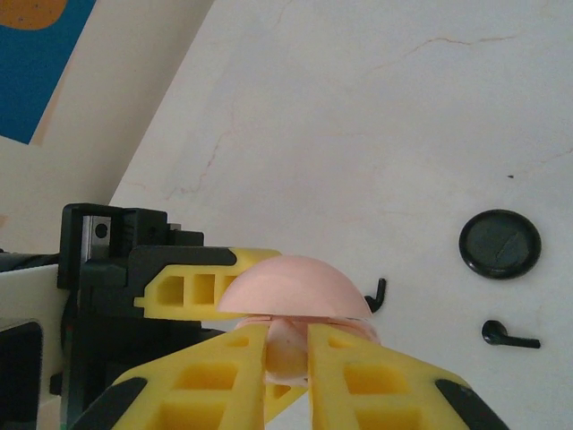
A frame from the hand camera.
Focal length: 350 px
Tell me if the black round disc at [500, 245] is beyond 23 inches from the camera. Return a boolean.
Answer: false
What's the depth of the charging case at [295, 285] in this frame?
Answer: Its depth is about 3.8 inches.
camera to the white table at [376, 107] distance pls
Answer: Maybe 13.5 inches.
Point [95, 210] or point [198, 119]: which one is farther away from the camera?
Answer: The more distant is point [198, 119].
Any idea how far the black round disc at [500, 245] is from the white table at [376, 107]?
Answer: Roughly 6.8 inches in a straight line.
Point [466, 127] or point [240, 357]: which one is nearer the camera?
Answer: Point [240, 357].
